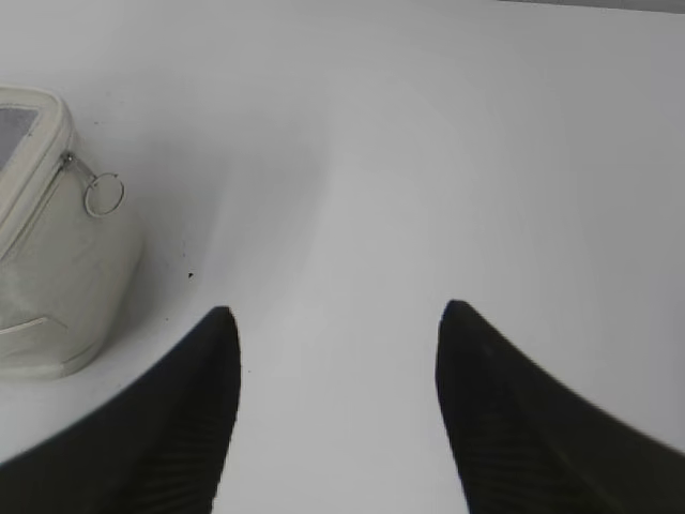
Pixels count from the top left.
Question: The bag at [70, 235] sits on which side of the fingers, left or right? Format: JSON
Answer: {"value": "left"}

Question: Tell me whether the jaws would still fall short of the bag once pushed 8cm along their axis. Format: JSON
Answer: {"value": true}

